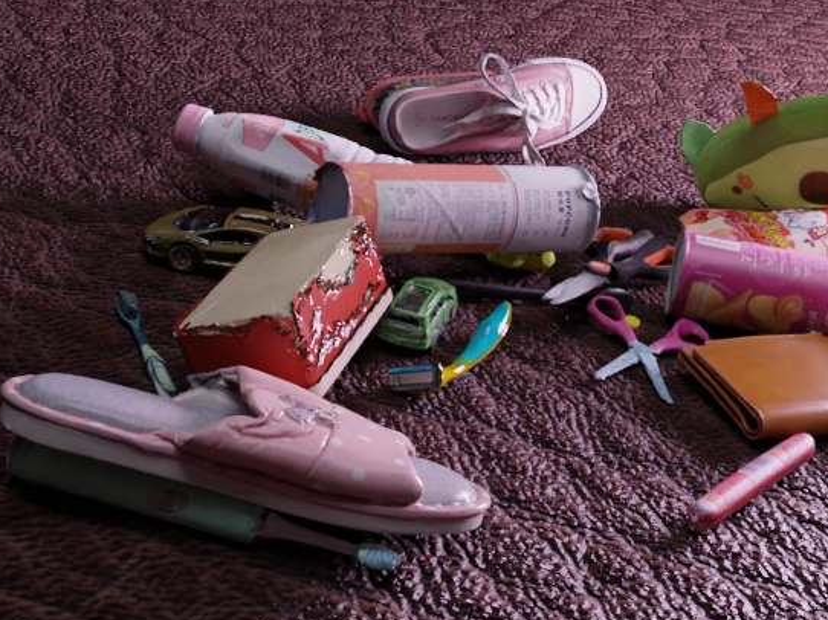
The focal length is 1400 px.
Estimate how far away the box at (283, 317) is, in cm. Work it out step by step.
Edge pixels: (175, 324), (377, 324)
Actual size across the view ≈ 13.1 cm
Apparent size = 377 - 175 = 202 px
Depth = focal length * actual size / apparent size = 1400 * 13.1 / 202 = 90.8 cm
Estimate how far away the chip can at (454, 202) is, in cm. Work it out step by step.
Edge pixels: (308, 209), (600, 213)
Actual size across the view ≈ 22.0 cm
Apparent size = sqrt((600 - 308)^2 + (213 - 209)^2) = 292 px
Depth = focal length * actual size / apparent size = 1400 * 22.0 / 292 = 105.5 cm
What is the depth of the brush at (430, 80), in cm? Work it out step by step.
Edge pixels: (365, 123), (476, 71)
Actual size across the view ≈ 12.1 cm
Apparent size = sqrt((476 - 365)^2 + (123 - 71)^2) = 123 px
Depth = focal length * actual size / apparent size = 1400 * 12.1 / 123 = 137.7 cm
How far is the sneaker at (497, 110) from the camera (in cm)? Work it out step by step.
Edge pixels: (357, 110), (607, 100)
Actual size across the view ≈ 23.7 cm
Apparent size = sqrt((607 - 357)^2 + (110 - 100)^2) = 250 px
Depth = focal length * actual size / apparent size = 1400 * 23.7 / 250 = 132.7 cm
